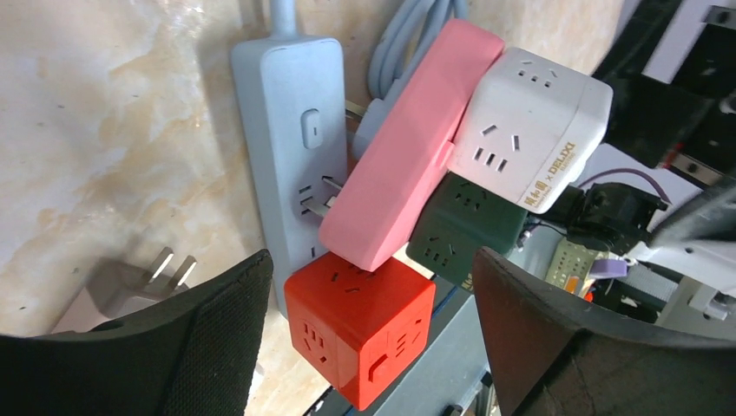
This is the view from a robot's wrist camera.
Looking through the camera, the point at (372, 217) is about 17.7 centimeters away.
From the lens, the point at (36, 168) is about 12.6 centimeters away.
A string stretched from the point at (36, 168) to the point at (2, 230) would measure 2.4 centimeters.
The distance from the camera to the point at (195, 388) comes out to 8.2 centimeters.
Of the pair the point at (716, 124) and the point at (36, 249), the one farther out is the point at (716, 124).
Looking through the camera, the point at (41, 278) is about 14.0 centimeters away.
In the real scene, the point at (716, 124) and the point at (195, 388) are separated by 29.7 centimeters, point to point.
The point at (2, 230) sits 12.6 centimeters from the camera.
